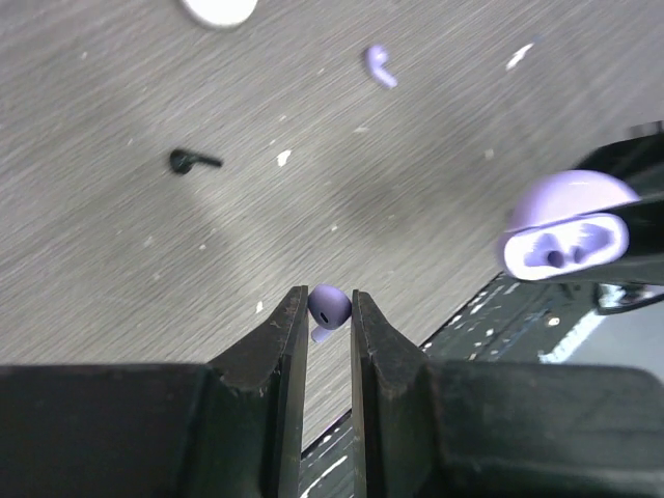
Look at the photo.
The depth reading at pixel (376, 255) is thirty-two centimetres.
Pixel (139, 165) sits twenty-five centimetres from the camera.
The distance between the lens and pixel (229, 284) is twenty-eight centimetres.
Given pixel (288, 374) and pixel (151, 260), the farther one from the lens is pixel (151, 260).
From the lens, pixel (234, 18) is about twenty-five centimetres away.
